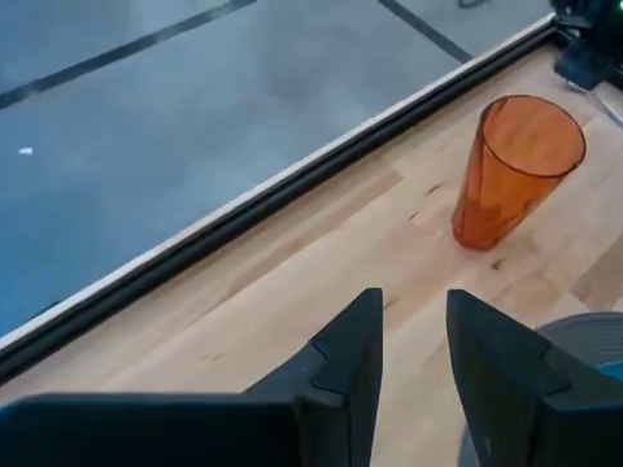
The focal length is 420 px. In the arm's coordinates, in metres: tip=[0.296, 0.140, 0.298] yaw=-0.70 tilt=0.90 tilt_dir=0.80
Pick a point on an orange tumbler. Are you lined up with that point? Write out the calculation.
Orange tumbler: pixel (528, 147)
Going straight down, the gripper lands at: (358, 441)
Offset right in the image ≈ 0.156 m
Offset up in the image ≈ 0.246 m
Image right, in the arm's axes = (cos(yaw), sin(yaw)) = (cos(-0.70), sin(-0.70)) = (0.765, -0.644)
Image up, in the arm's axes = (-sin(yaw), cos(yaw)) = (0.644, 0.765)
Move = offset right · image right + offset up · image up = 0.156 · (0.765, -0.644) + 0.246 · (0.644, 0.765) = (0.278, 0.088) m
Goal = tip + move = (0.296, 0.140) + (0.278, 0.088) = (0.574, 0.228) m
Length of the move = √(0.278² + 0.088²) = 0.292 m
Lined up (within 0.02 m)? 0.292 ≥ 0.02, so no
